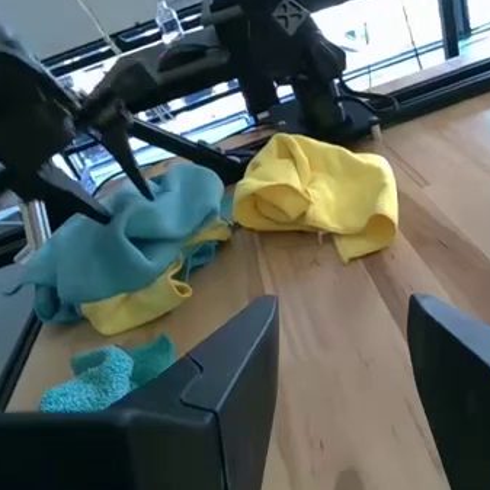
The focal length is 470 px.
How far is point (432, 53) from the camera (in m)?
3.17
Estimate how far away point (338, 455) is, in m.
0.27
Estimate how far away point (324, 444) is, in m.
0.27
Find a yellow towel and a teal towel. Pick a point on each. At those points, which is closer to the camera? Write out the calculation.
Yellow towel: at (314, 188), depth: about 48.2 cm
Teal towel: at (98, 262), depth: about 39.6 cm
Compare the depths: 39.6 < 48.2
Answer: teal towel
